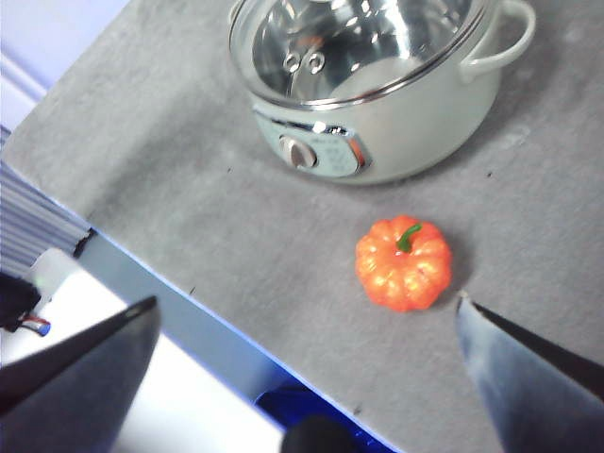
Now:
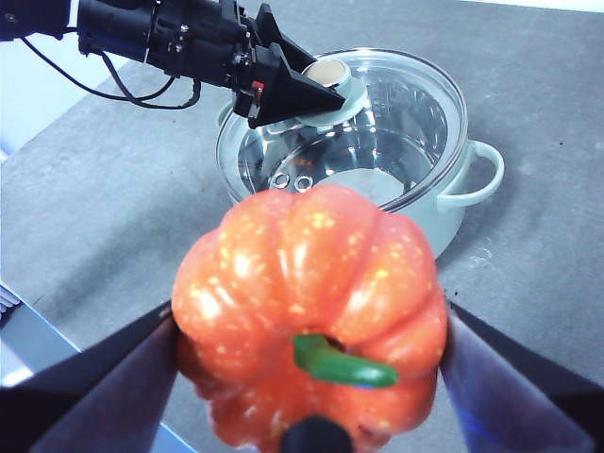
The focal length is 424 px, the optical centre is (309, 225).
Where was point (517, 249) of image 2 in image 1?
[558, 123]
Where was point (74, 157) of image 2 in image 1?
[107, 82]
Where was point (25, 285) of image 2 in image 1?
[78, 203]
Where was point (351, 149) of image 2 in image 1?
[374, 38]
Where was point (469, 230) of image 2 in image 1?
[505, 109]
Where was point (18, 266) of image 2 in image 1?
[70, 187]
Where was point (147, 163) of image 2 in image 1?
[175, 79]
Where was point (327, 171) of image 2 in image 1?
[352, 66]
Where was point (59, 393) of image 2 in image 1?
on the gripper
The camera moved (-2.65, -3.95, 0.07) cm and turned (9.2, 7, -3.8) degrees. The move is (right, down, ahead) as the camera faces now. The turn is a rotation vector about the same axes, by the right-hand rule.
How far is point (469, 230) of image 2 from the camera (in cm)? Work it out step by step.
In image 1: (505, 109)
Lens distortion: small
Without the rotation = (505, 109) rotated by (-9.2, -7, 3.8) degrees = (445, 194)
Disparity in y = 194 - 230 = -36 px
Pixels from centre = 194 - 225 = -31 px
Depth = (focal length × move down - pixels from centre × move ahead) / disparity = (424 × (-3.95) - (-31) × 0.07) / (-36) = (-1674.8 - (-2.17)) / (-36) = -1672.63 / (-36) = 46.5 cm
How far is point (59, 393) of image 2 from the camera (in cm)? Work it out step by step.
In image 1: it moves with the camera, so can't triangulate
Depth ≈ 6.8 cm
